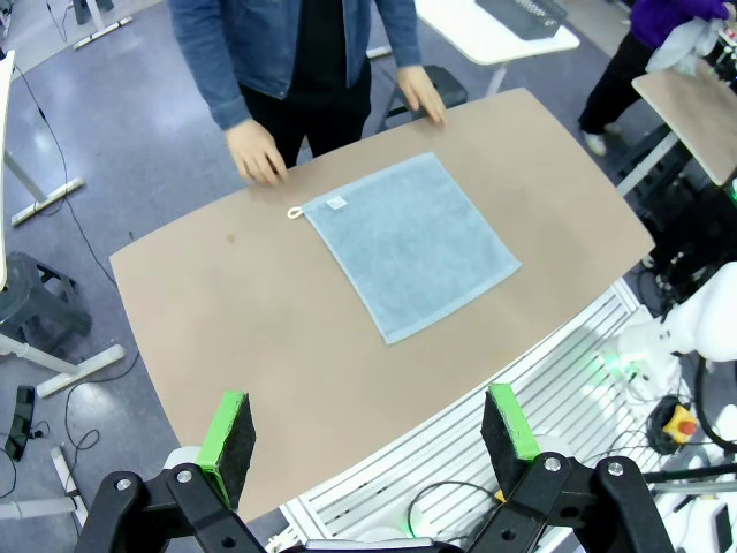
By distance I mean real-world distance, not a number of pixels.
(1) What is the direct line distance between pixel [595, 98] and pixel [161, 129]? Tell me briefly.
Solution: About 243 centimeters apart.
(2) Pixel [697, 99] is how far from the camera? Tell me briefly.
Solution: Somewhere near 150 centimeters.
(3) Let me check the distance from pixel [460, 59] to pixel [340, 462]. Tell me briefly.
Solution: Around 260 centimeters, point to point.
